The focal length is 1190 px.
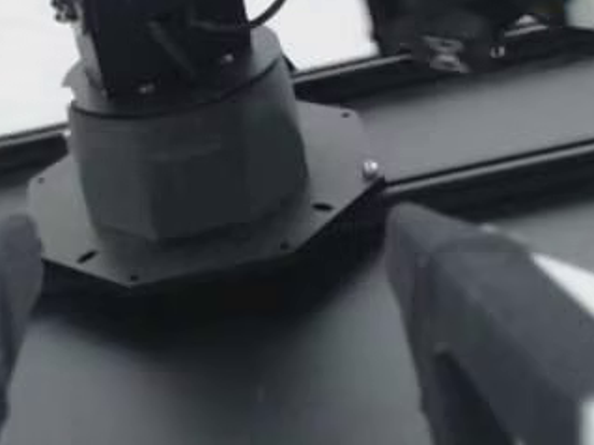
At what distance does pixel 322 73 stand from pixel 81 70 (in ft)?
0.77

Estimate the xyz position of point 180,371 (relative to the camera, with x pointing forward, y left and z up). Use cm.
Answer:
(56.9, 5.6, -7.1)

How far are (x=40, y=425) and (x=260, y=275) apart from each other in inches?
5.73

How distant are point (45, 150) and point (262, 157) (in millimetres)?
242

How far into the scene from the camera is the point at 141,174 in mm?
606

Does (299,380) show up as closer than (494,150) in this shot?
Yes

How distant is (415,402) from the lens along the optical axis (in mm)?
524

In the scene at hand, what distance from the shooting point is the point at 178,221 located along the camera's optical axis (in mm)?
622

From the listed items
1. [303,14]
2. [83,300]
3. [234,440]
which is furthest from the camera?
[303,14]

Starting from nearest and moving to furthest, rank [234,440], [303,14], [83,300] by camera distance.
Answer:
[234,440] → [83,300] → [303,14]

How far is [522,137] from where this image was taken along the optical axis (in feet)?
2.40

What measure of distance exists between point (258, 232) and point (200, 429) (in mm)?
135

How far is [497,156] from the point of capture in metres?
0.68

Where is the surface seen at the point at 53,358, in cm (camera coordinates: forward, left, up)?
(59.3, 12.3, -6.9)

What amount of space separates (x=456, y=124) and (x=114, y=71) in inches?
10.15

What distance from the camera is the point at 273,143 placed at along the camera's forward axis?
628 millimetres

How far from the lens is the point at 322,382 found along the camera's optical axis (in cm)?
54.7

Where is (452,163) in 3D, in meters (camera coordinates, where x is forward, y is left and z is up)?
(0.682, -0.087, 0.033)

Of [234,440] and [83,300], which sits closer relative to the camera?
[234,440]

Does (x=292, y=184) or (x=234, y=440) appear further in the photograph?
(x=292, y=184)

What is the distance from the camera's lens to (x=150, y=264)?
616 millimetres

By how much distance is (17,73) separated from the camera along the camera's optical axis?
2.770ft

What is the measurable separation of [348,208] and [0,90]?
1.068 feet
